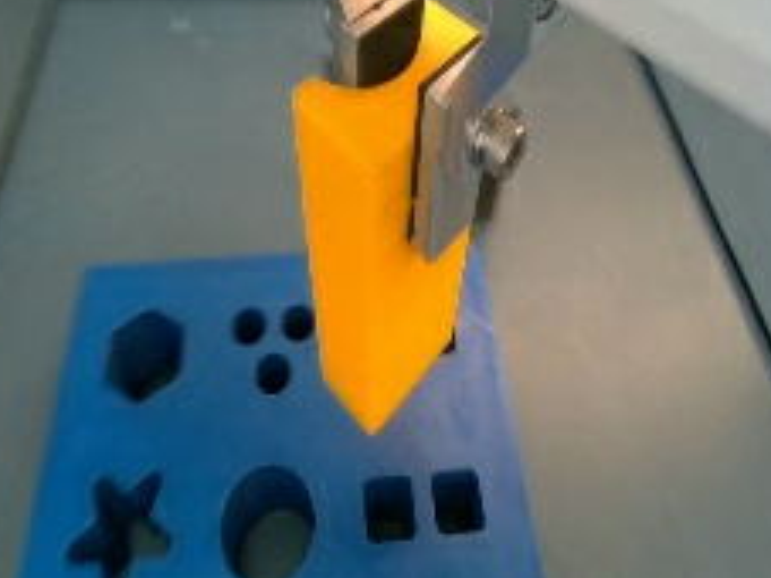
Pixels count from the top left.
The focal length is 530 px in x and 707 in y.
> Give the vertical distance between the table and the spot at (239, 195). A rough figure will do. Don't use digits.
zero centimetres
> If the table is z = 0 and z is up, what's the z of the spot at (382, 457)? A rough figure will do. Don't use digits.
five centimetres
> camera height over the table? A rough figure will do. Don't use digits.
twenty-nine centimetres
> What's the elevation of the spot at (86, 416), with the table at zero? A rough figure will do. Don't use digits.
five centimetres
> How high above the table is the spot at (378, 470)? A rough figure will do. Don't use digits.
five centimetres
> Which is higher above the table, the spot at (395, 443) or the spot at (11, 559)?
the spot at (395, 443)
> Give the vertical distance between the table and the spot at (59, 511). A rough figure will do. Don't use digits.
five centimetres
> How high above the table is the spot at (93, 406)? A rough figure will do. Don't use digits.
five centimetres
